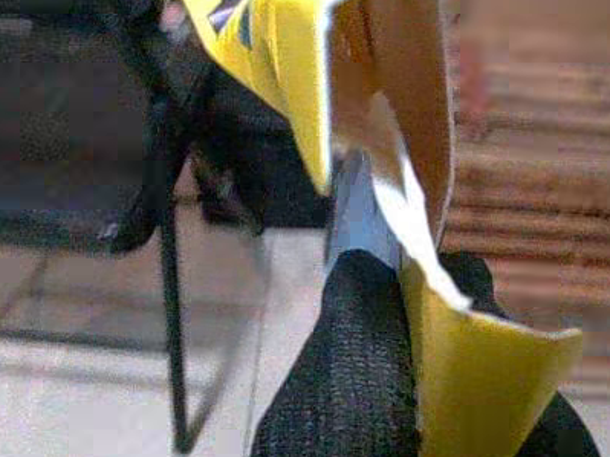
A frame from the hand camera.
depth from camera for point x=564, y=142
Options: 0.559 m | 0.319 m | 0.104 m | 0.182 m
0.559 m
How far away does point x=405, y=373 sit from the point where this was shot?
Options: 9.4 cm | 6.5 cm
6.5 cm
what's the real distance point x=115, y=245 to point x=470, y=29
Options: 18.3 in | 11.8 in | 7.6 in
18.3 in
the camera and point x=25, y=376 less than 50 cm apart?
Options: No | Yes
No
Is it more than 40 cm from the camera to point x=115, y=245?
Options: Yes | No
Yes
